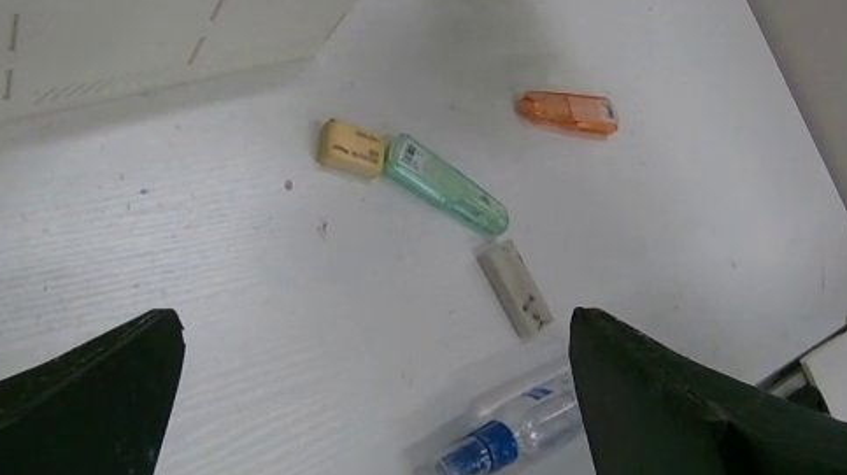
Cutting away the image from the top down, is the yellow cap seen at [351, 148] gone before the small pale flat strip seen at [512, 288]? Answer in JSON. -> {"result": "yes"}
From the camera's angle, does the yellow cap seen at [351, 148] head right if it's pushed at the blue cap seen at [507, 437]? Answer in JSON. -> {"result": "yes"}
